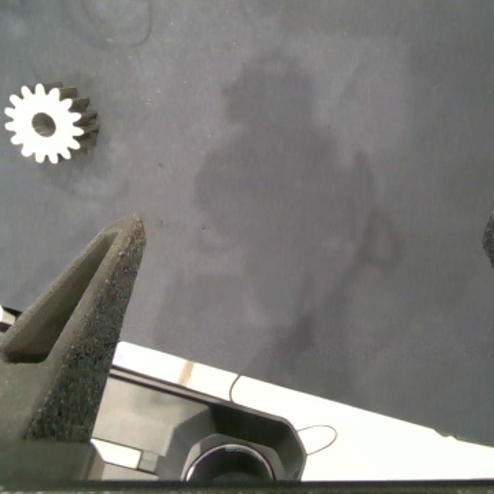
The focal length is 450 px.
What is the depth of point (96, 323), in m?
0.092
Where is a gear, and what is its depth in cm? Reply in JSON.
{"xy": [52, 125], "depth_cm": 29.8}
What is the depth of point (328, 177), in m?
0.328
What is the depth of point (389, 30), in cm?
29.2
